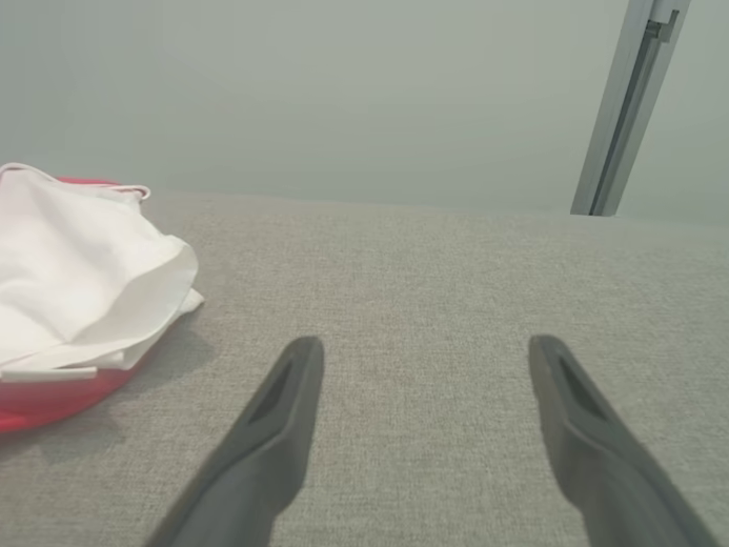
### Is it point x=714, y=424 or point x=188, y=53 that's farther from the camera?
Point x=188, y=53

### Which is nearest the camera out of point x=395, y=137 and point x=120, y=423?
Point x=120, y=423

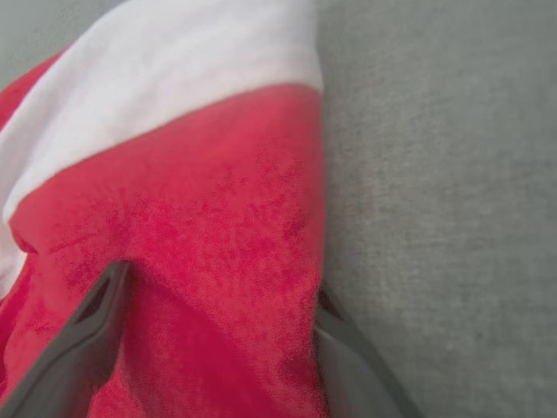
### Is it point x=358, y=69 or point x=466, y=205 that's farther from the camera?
Point x=358, y=69

